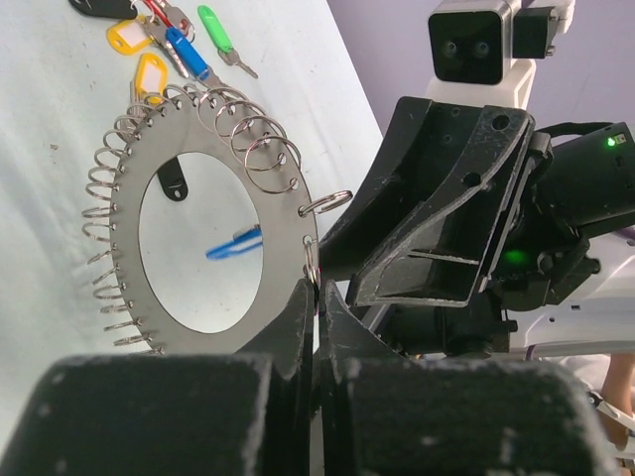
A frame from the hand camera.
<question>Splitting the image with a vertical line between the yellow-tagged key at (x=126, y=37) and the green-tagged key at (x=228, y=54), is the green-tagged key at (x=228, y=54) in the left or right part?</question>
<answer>right</answer>
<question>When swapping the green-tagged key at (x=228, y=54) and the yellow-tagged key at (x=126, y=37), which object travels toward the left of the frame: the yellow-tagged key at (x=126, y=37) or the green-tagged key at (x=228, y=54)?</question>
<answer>the green-tagged key</answer>
